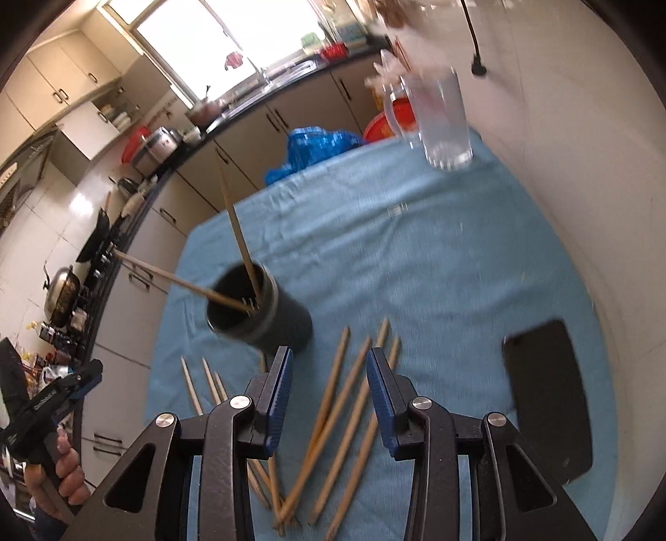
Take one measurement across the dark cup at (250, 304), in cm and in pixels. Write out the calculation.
Physical size ≈ 12.4 cm
Endpoints: (215, 286), (310, 337)
Apparent size = √((310 − 215)² + (337 − 286)²) = 108 px
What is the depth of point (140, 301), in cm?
94.7
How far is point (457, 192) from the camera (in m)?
0.307
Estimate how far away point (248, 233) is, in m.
0.474
